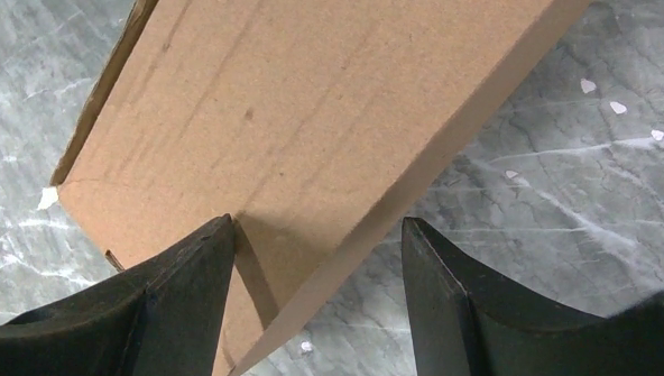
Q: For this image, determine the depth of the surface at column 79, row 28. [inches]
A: Estimated at 9in.
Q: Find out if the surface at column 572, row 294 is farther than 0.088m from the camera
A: yes
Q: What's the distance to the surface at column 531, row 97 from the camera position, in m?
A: 0.15m, roughly.
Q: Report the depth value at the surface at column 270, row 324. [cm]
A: Looks like 15cm.
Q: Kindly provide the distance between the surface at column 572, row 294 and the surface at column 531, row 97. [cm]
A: They're about 7cm apart.
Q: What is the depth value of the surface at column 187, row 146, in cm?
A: It's about 15cm away.
